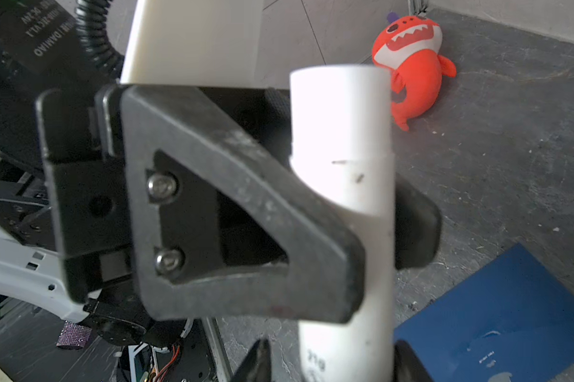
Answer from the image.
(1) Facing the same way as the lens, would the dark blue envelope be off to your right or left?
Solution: right
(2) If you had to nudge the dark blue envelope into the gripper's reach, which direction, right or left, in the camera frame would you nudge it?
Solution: left
